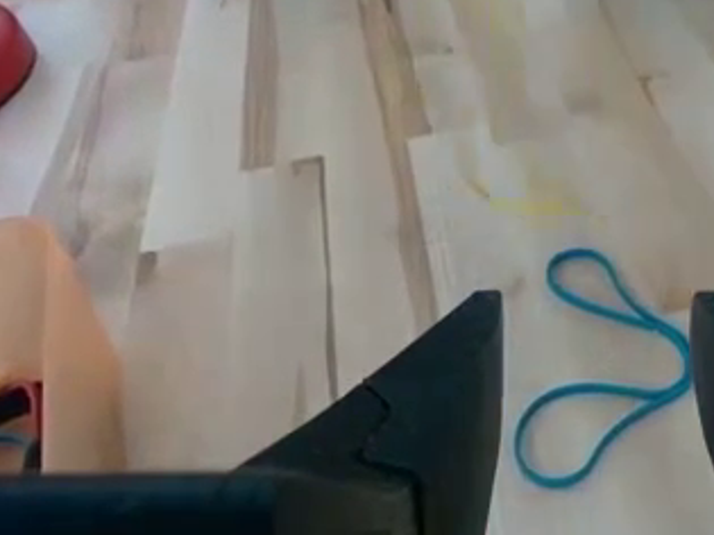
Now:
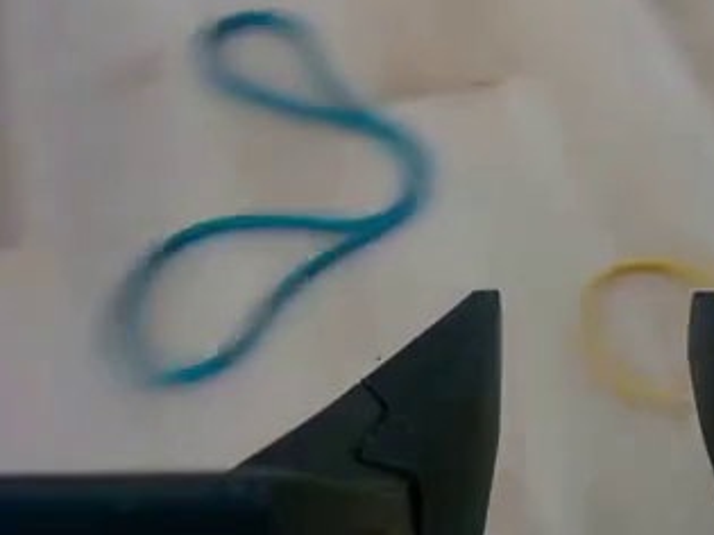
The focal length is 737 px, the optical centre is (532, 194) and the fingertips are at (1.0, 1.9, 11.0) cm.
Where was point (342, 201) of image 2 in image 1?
[644, 377]
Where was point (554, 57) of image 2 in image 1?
out of view
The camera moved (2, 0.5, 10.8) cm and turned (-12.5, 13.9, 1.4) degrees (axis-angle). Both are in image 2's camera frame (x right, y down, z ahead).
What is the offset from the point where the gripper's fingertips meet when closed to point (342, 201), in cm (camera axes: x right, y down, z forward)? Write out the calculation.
In image 1: (644, 377)
Lens distortion: small
Corrected for the turn = (644, 377) rotated by (12.5, -13.9, -1.4) degrees = (465, 211)
Shift in x = 465 - 342 = 123 px
Pixels from centre = 465 - 532 = -67 px
Depth = (focal length * move right - pixels from centre * move ahead) / shift = (737 * 2 - (-67) * 10.8) / 123 = (1474 - (-723.6)) / 123 = 2197.6 / 123 = 17.9 cm
Right of the camera = (x - centre x) * depth / focal length = (342 - 532) * 17.9 / 737 = -4.6 cm
Down from the camera = (y - centre y) * depth / focal length = (201 - 194) * 17.9 / 737 = 0.2 cm
From the fingertips = (right, down, depth) - fingertips = (-4.6, 0.2, 17.9) - (1.0, 1.9, 11.0) = (-5.6, -1.7, 6.9) cm
Is that point where the fingertips would close? no
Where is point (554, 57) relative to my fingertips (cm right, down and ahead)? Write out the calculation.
In image 1: out of view, so can't triangulate
Estimated depth ≈ 21.0 cm
Right of the camera = (x - centre x) * depth / focal length = (554 - 532) * 21.0 / 737 = 0.6 cm
Down from the camera = (y - centre y) * depth / focal length = (57 - 194) * 21.0 / 737 = -3.9 cm
From the fingertips = (right, down, depth) - fingertips = (0.6, -3.9, 21.0) - (1.0, 1.9, 11.0) = (-0.4, -5.8, 10.0) cm
Is that point where the fingertips would close? no
